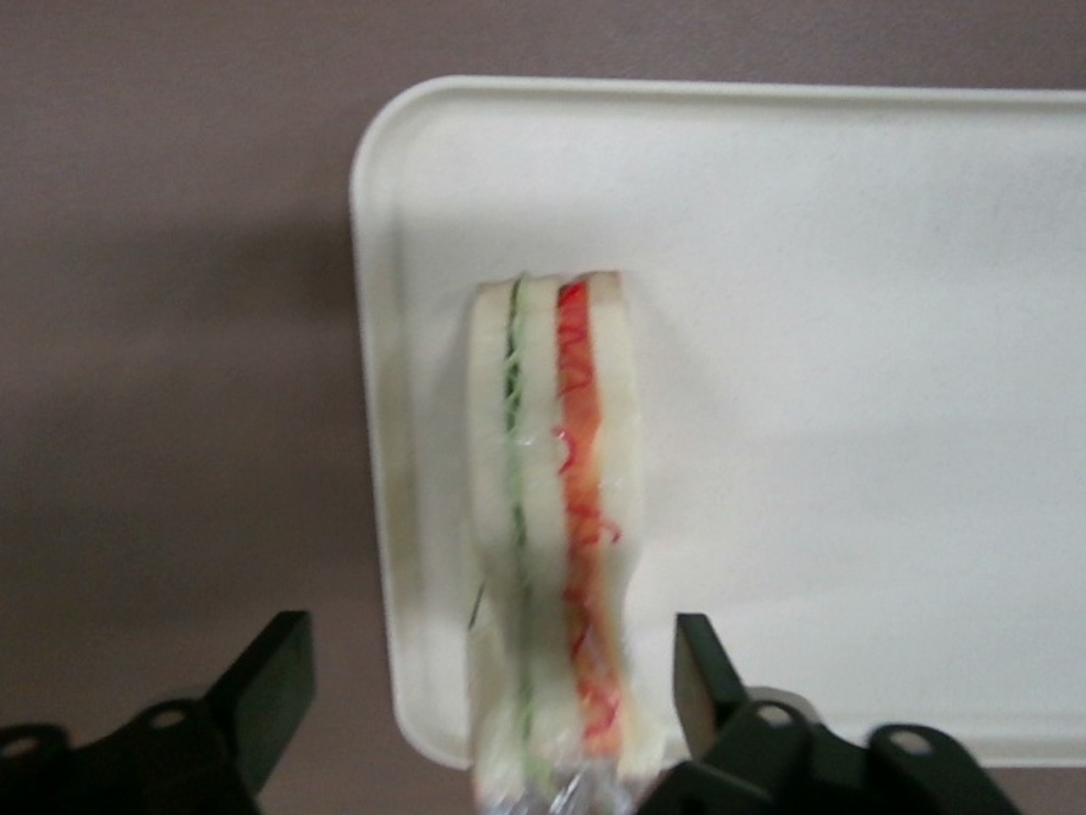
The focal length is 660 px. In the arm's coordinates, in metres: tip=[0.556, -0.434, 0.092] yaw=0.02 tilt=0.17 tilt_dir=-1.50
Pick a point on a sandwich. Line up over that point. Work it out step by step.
Sandwich: pixel (560, 528)
Spot straight below the gripper: (500, 613)
Gap right in the image ≈ 0.016 m
Gap up in the image ≈ 0.022 m
Image right, in the arm's axes = (cos(yaw), sin(yaw)) = (cos(0.02), sin(0.02)) = (1.000, 0.020)
Image up, in the arm's axes = (-sin(yaw), cos(yaw)) = (-0.020, 1.000)
Move = gap right · image right + gap up · image up = 0.016 · (1.000, 0.020) + 0.022 · (-0.020, 1.000) = (0.016, 0.022) m
Goal = tip + move = (0.556, -0.434) + (0.016, 0.022) = (0.572, -0.412) m
Length of the move = √(0.016² + 0.022²) = 0.027 m
Already lined up (within 0.02 m)? 0.027 ≥ 0.02, so no
